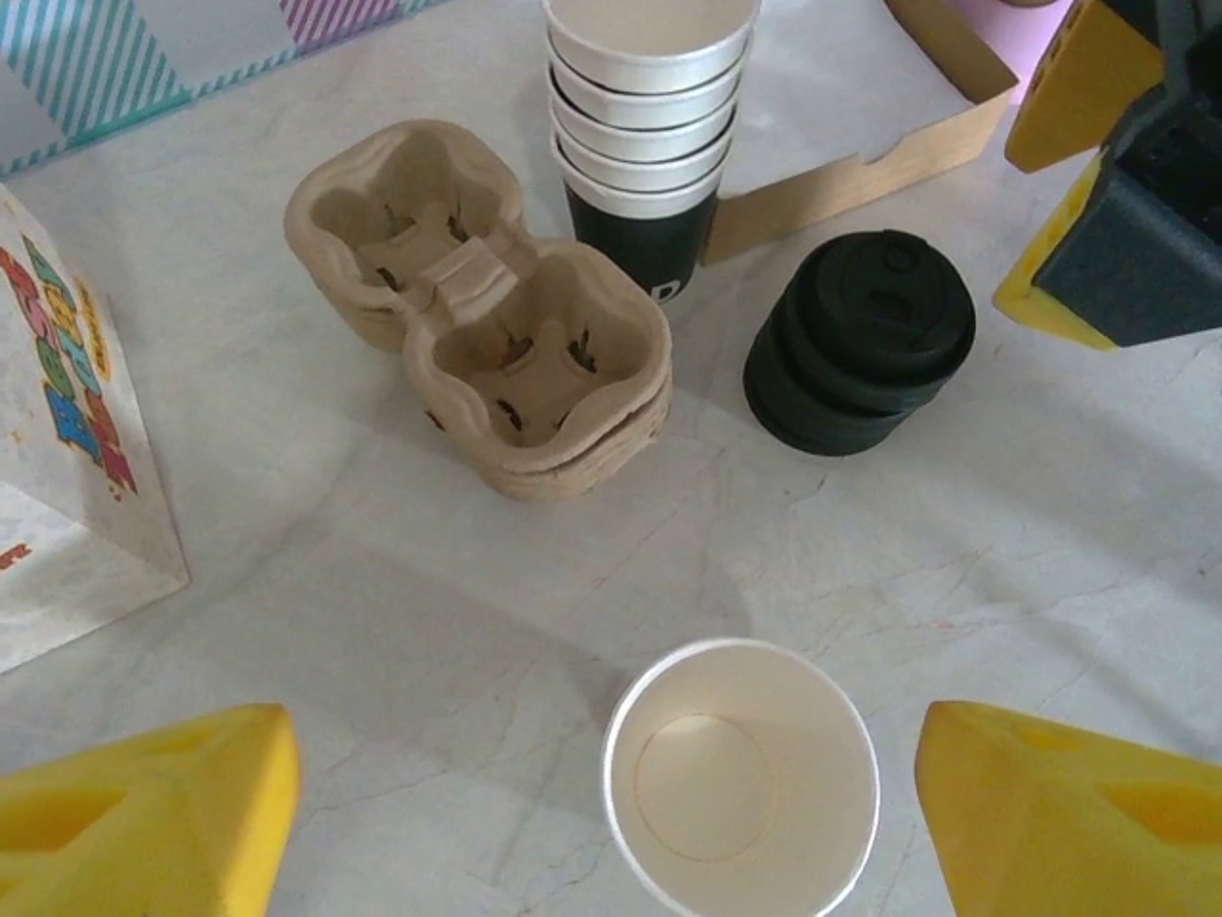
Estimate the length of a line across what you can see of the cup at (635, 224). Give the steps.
Actual size ≈ 7.2 cm
Opposite edges: (571, 215), (707, 234)
Size in the image = √((707 - 571)² + (234 - 215)²) = 137 px
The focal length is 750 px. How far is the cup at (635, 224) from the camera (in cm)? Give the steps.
Distance from the camera = focal length · actual size / size in the image = 750 · 7.2 / 137 = 39.4 cm
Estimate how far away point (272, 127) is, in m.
0.518
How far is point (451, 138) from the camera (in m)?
0.390
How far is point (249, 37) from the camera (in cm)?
54.3
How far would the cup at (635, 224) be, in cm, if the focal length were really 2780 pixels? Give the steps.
Distance from the camera = focal length · actual size / size in the image = 2780 · 7.2 / 137 = 146.1 cm
